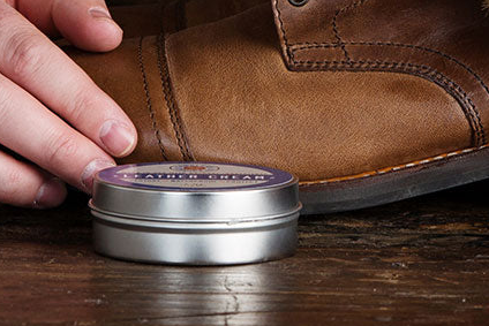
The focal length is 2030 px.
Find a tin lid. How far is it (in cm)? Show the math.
Pixel: (195, 192)
Edges: (93, 190), (294, 192)
Apparent span = √((294 − 93)² + (192 − 190)²) = 201 px
Actual span ≈ 7.4 cm
Distance = focal length × actual span / apparent span = 2030 × 7.4 / 201 = 74.7 cm
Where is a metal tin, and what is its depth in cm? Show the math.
Pixel: (194, 214)
Edges: (90, 209), (298, 214)
Apparent span = √((298 − 90)² + (214 − 209)²) = 208 px
Actual span ≈ 7.6 cm
Distance = focal length × actual span / apparent span = 2030 × 7.6 / 208 = 74.2 cm
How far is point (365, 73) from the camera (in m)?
0.824
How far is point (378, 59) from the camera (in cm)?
82.6
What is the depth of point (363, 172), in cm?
82.0
